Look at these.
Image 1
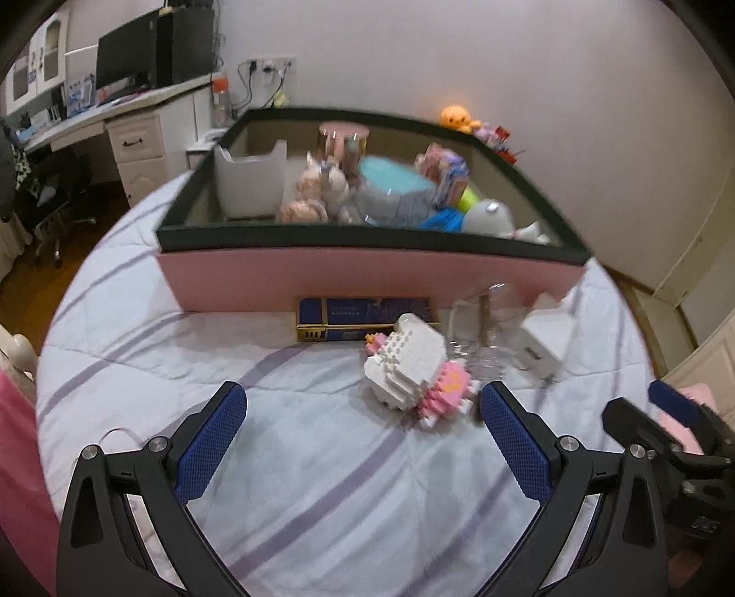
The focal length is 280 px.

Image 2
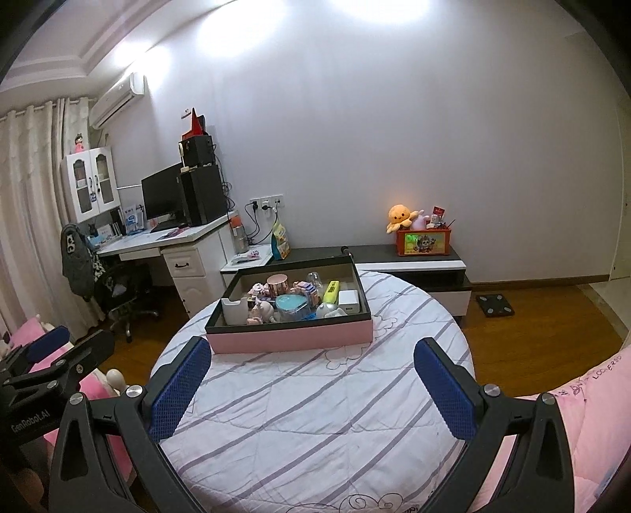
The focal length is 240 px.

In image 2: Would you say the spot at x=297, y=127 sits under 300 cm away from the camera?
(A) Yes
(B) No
(A) Yes

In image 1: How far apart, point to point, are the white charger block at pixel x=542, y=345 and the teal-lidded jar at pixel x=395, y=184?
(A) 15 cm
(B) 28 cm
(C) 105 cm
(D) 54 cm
(A) 15 cm

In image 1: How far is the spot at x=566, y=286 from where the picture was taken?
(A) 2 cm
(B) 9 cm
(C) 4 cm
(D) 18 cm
(D) 18 cm

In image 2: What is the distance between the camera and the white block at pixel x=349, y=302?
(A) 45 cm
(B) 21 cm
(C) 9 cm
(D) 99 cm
(A) 45 cm

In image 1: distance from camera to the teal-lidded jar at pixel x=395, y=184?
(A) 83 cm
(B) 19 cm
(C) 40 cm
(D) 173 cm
(B) 19 cm

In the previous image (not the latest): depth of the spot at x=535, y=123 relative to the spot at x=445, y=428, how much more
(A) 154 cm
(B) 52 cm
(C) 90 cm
(C) 90 cm

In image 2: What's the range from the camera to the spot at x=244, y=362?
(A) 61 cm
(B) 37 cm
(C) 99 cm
(B) 37 cm

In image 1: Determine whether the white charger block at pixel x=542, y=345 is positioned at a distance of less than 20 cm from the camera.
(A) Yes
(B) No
(A) Yes

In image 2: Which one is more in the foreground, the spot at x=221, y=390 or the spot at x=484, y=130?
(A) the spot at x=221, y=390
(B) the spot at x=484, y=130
(A) the spot at x=221, y=390

